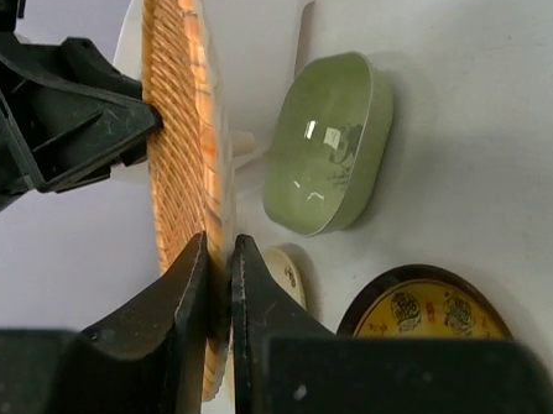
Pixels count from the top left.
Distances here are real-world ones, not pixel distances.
**Please give distance of pixel column 120, row 197 from pixel column 115, row 139.**
About 24.6 inches.

**Please give distance of pixel column 413, row 158 from pixel column 267, row 255.**
About 7.3 inches.

**Please give distance of pixel column 89, row 315 from pixel column 546, row 188.**
About 31.8 inches.

**Give the depth of pixel column 546, row 188 relative to the camera.**
About 9.4 inches.

**Quick one: depth of pixel column 267, row 255?**
About 18.2 inches.

